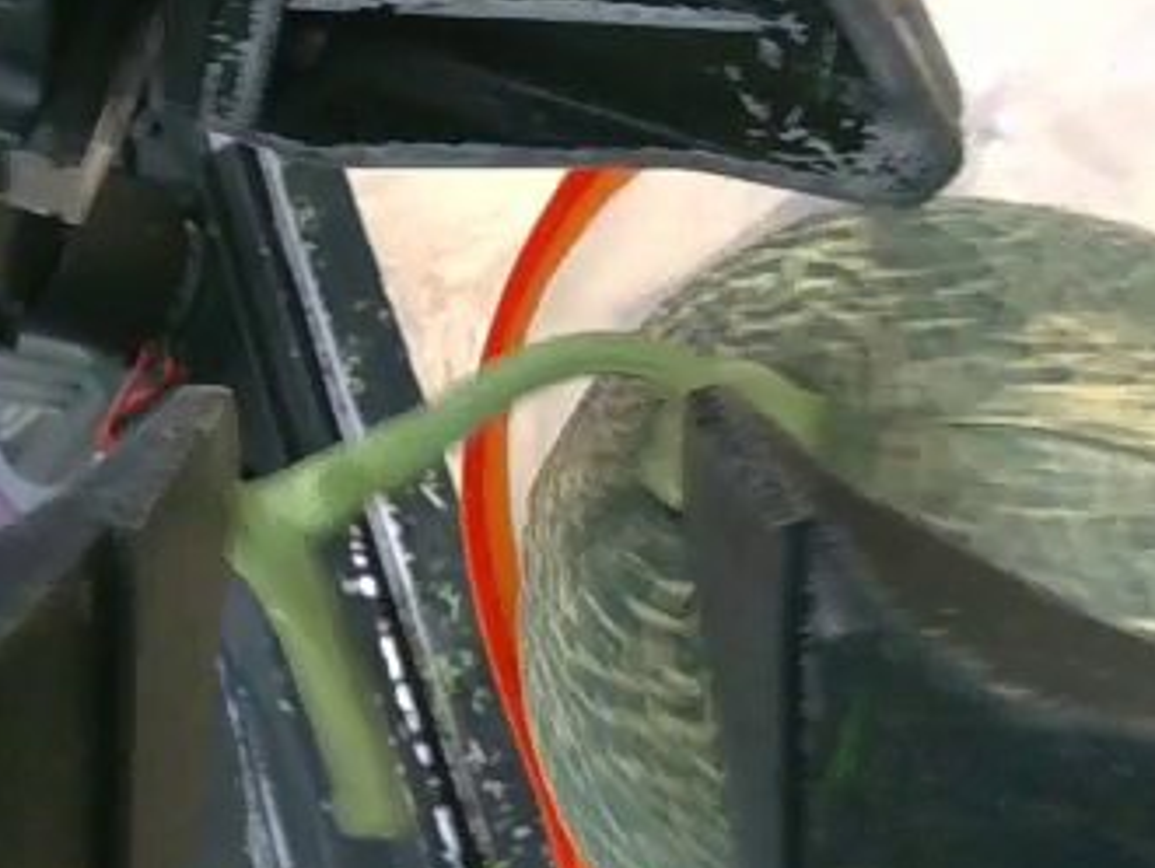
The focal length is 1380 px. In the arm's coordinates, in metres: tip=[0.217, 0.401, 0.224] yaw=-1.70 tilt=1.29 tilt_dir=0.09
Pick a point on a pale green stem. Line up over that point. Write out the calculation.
Pale green stem: pixel (330, 481)
Going straight down, the gripper lands at: (477, 415)
Gap right in the picture ≈ -0.014 m
Gap up in the picture ≈ -0.007 m
Picture right, in the arm's axes = (cos(yaw), sin(yaw)) = (cos(-1.70), sin(-1.70)) = (-0.129, -0.992)
Picture up, in the arm's axes = (-sin(yaw), cos(yaw)) = (0.992, -0.129)
Move = gap right · picture right + gap up · picture up = -0.014 · (-0.129, -0.992) + (-0.007) · (0.992, -0.129) = (-0.005, 0.015) m
New position = tip + move = (0.217, 0.401) + (-0.005, 0.015) = (0.212, 0.416) m
Length of the move = √((-0.005)² + 0.015²) = 0.016 m
Lined up already (within 0.02 m)? 0.016 < 0.02, so yes
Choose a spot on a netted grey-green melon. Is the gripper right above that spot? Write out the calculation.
Netted grey-green melon: pixel (1048, 383)
Going straight down, the gripper lands at: (477, 415)
Gap right in the picture ≈ 0.053 m
Gap up in the picture ≈ 0.001 m
Picture right, in the arm's axes = (cos(yaw), sin(yaw)) = (cos(-1.70), sin(-1.70)) = (-0.129, -0.992)
Picture up, in the arm's axes = (-sin(yaw), cos(yaw)) = (0.992, -0.129)
Move = gap right · picture right + gap up · picture up = 0.053 · (-0.129, -0.992) + 0.001 · (0.992, -0.129) = (-0.006, -0.053) m
New position = tip + move = (0.217, 0.401) + (-0.006, -0.053) = (0.211, 0.348) m
Length of the move = √((-0.006)² + (-0.053)²) = 0.053 m
Lined up (within 0.02 m)? 0.053 ≥ 0.02, so no
